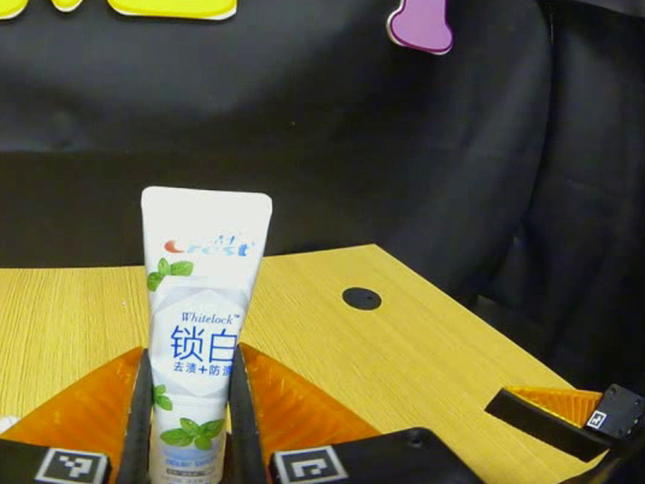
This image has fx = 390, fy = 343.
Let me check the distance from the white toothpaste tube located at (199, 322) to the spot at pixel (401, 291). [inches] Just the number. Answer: 17.7
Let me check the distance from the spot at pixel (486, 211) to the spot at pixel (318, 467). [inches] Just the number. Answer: 29.3
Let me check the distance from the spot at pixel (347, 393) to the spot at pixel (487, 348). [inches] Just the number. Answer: 8.8
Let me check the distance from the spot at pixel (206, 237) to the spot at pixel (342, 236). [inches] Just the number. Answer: 20.0
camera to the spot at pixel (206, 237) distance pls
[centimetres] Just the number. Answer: 11.1
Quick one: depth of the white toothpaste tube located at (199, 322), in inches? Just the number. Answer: 4.7
